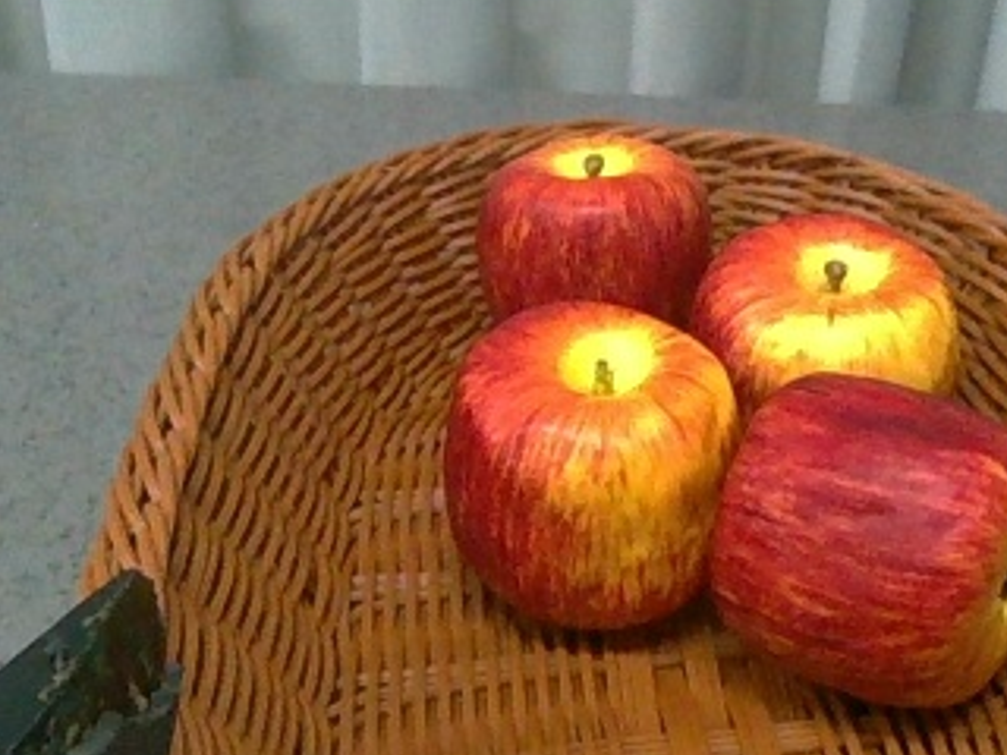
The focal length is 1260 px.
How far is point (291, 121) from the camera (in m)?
0.605
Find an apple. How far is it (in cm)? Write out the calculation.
Pixel: (882, 508)
Edge pixels: (838, 686), (916, 391)
Size in pixels = √((916 − 838)² + (686 − 391)²) = 305 px
Actual size ≈ 6.2 cm
Distance = focal length × actual size / size in pixels = 1260 × 6.2 / 305 = 25.6 cm
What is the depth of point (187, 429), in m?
0.266
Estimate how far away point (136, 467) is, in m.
0.258
